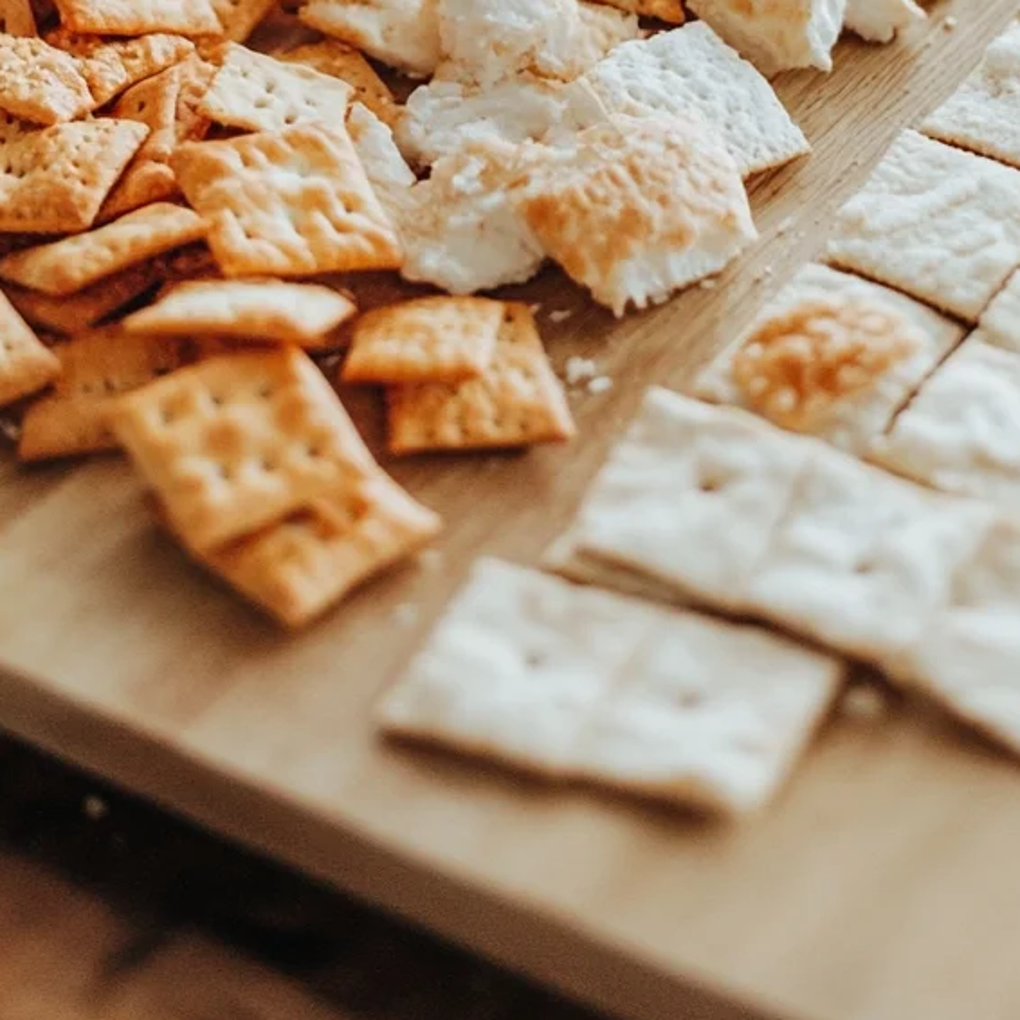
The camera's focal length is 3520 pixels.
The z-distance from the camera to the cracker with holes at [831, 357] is 63.2cm.
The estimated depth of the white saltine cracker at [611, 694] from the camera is 58.3cm.
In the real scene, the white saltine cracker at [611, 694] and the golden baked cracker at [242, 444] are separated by 8.0cm, point to point.
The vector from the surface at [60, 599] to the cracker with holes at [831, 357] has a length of 14.4cm.
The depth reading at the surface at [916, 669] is 58.1cm.
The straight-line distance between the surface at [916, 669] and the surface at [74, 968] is 14.7cm.
